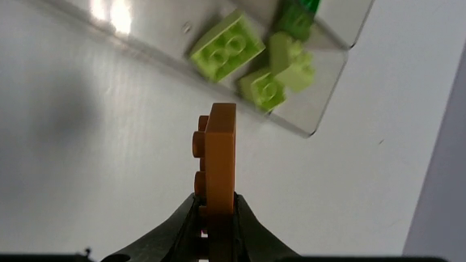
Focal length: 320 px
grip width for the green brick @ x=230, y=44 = 4.9 cm
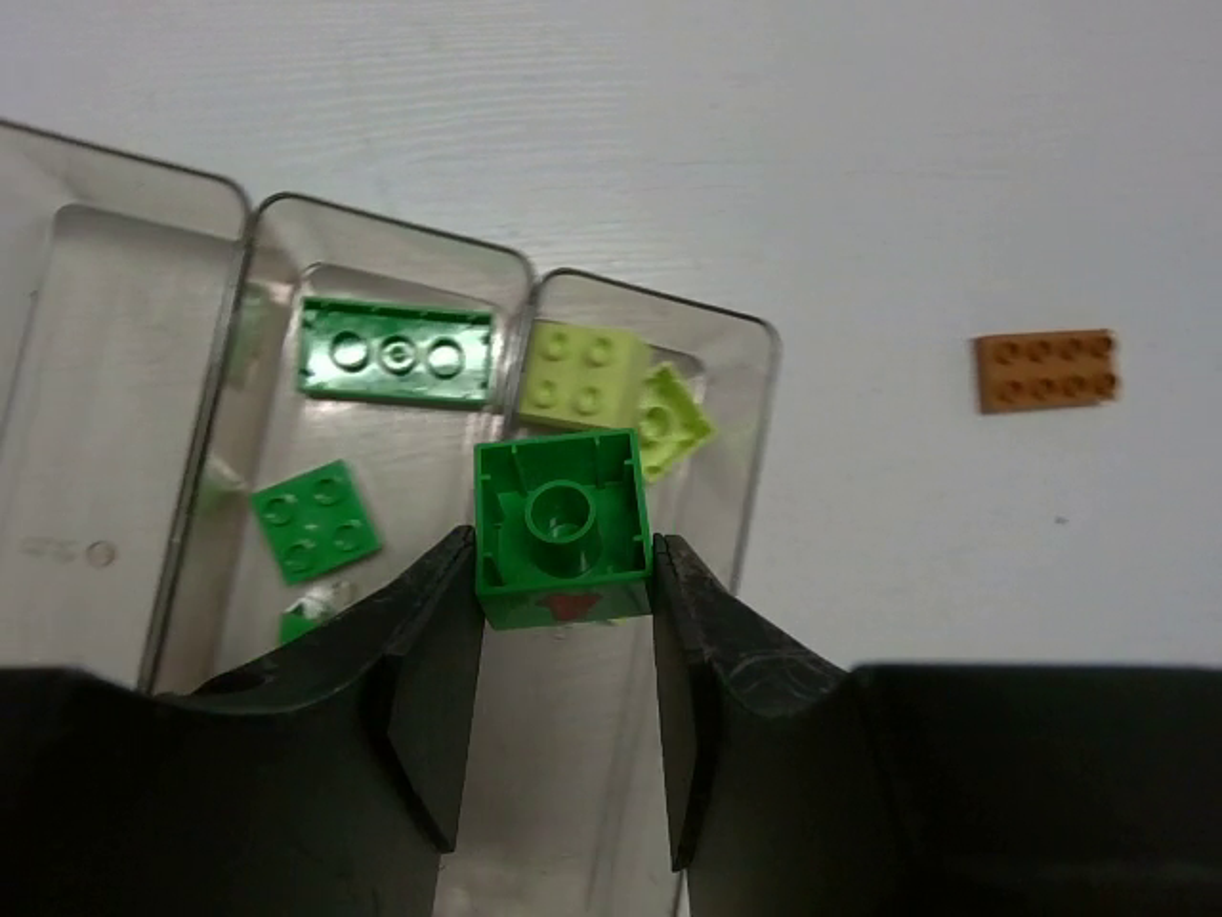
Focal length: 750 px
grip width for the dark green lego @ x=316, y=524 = 3.2 cm
